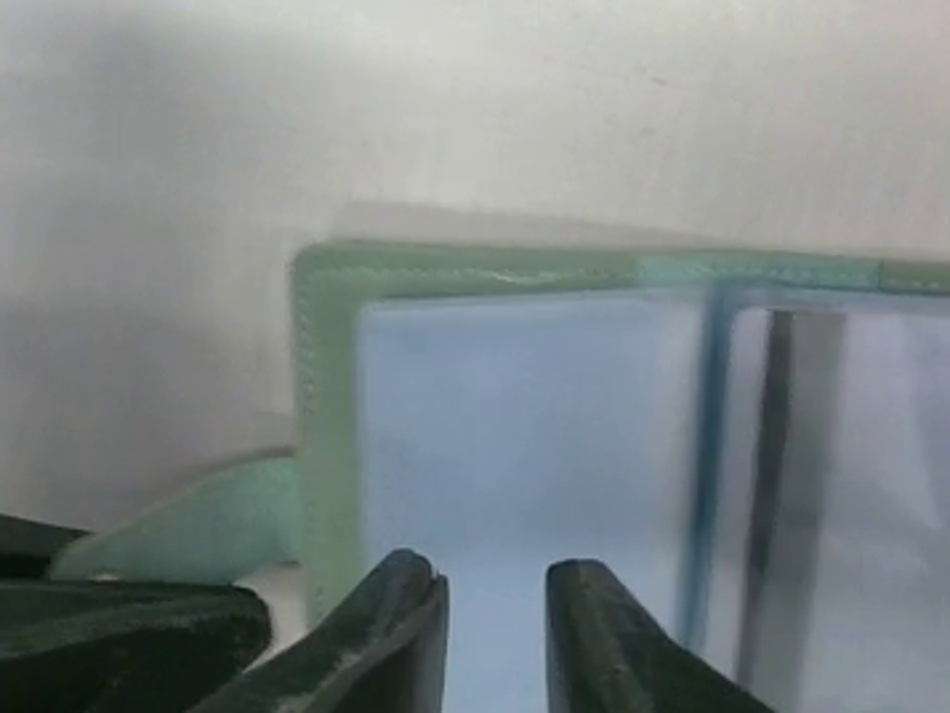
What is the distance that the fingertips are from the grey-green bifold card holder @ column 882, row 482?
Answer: about 0.079 meters
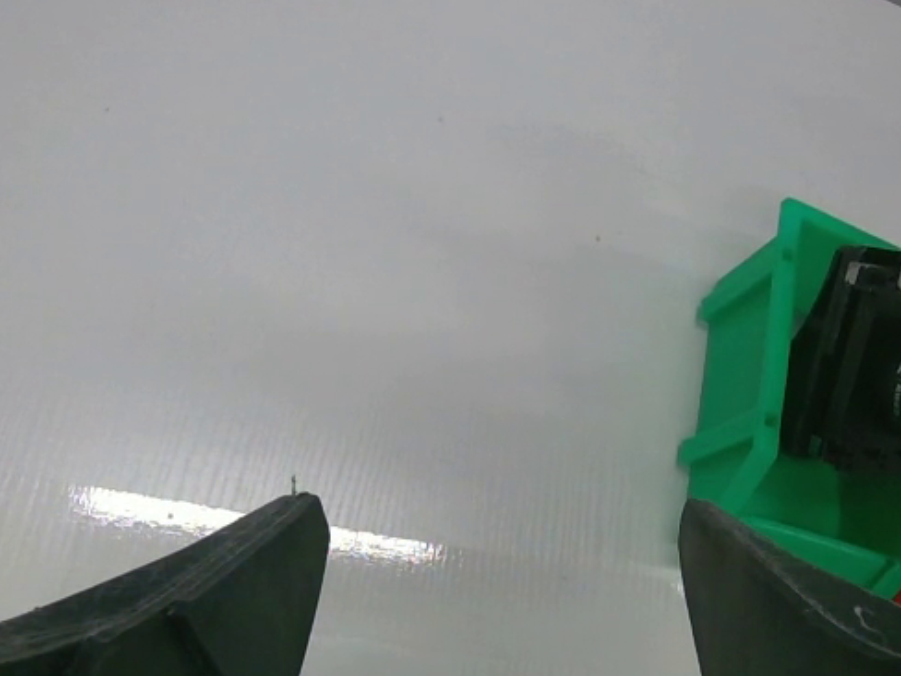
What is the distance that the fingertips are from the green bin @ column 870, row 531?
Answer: about 0.311 meters
